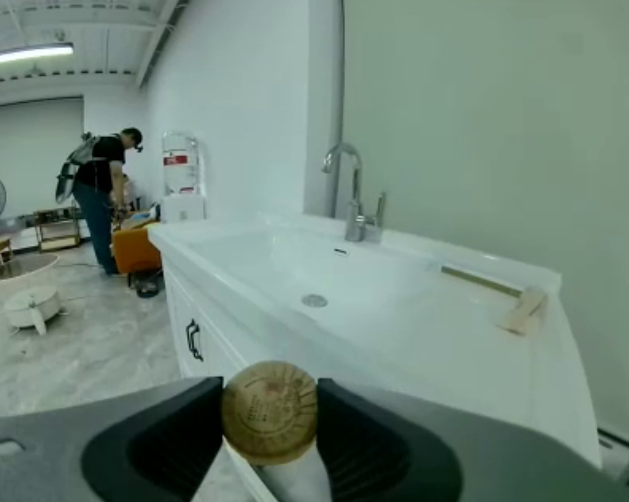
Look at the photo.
The distance from the round tan lid located at (270,412) to the point at (162,436) is 1.7 inches.
The distance from the point at (207,302) to the point at (150,353) is 42.5 inches.
The distance from the point at (116,64) to the point at (294,188) is 161.6 inches.
